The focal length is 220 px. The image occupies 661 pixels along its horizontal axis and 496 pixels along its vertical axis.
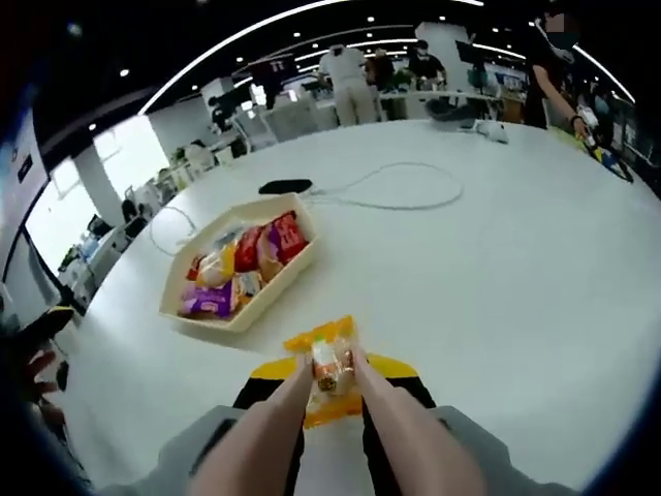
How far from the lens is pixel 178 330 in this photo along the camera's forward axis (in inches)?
7.64

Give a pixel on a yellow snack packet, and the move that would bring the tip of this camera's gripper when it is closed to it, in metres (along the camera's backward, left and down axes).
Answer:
(323, 374), offset (0.025, 0.017, 0.007)

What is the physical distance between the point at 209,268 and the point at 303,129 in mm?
1546

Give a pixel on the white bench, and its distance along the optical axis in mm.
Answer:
[496,279], 148 mm

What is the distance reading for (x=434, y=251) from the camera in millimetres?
190

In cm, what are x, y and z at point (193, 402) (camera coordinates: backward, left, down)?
(-12.8, 12.2, 12.7)

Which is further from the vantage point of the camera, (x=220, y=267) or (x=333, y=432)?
(x=220, y=267)

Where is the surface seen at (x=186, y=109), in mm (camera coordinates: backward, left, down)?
(-3769, 3887, -3853)

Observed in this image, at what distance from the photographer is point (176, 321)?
204 mm

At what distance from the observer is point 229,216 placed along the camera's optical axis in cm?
30.2

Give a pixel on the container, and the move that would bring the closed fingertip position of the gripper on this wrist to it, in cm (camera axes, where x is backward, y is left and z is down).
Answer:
[277,283], offset (-4.6, 5.8, -3.3)

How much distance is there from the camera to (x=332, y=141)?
0.593m

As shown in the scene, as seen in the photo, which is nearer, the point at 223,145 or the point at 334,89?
the point at 334,89

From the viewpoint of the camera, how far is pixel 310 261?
8.67 inches

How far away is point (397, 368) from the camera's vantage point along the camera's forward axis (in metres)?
0.088

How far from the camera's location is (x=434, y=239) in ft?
0.662

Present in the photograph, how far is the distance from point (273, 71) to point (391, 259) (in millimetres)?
2838

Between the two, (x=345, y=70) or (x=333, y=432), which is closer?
(x=333, y=432)

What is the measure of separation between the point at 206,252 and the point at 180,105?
6383 mm

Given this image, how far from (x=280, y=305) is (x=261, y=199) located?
0.555ft
